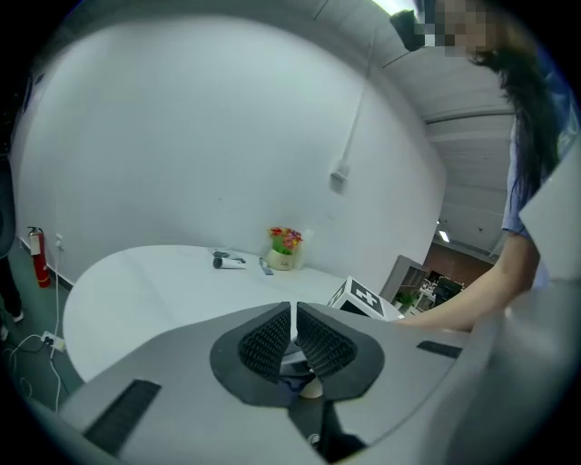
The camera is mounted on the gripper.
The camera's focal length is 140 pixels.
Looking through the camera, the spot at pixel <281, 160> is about 59.8cm away.
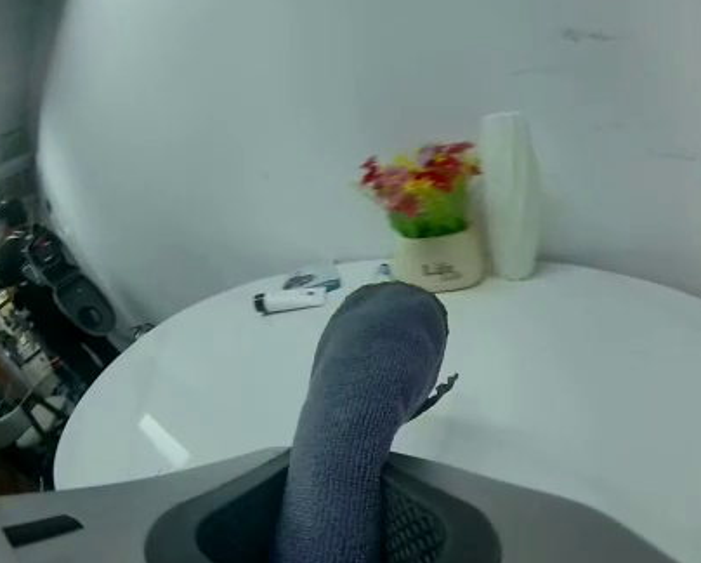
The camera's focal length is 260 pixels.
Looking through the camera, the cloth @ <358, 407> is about 8.0cm away.
